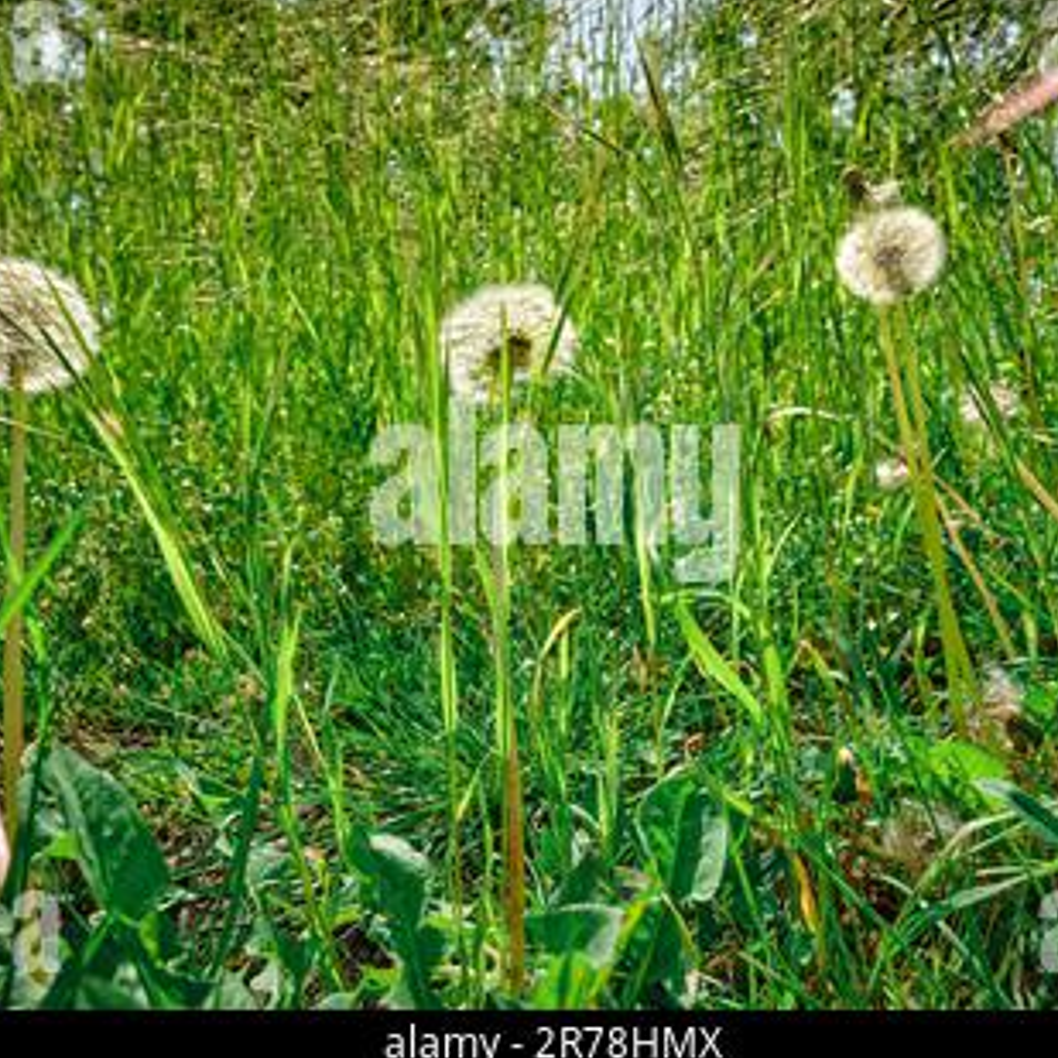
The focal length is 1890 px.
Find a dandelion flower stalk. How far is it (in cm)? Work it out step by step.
Position in the image: (487, 374)
Edge pixels: (501, 285), (515, 991)
Size in pixels = sqrt((515 - 501)^2 + (991 - 285)^2) = 706 px
Real size ≈ 22.2 cm
Distance = focal length * real size / size in pixels = 1890 * 22.2 / 706 = 59.4 cm
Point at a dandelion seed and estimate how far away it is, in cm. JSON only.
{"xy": [18, 323], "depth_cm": 52.8}
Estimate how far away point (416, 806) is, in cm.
68.4
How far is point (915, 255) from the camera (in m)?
0.566
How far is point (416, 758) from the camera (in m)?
0.689
